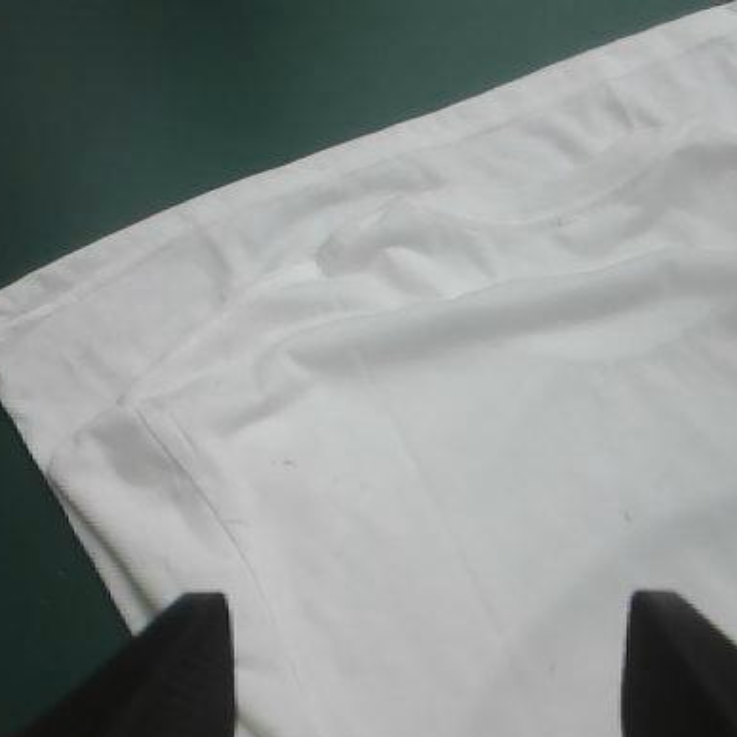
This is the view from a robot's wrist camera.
Do you know how far the fingertips are from the white cloth located at (x=661, y=313)? roughly 38.2 cm
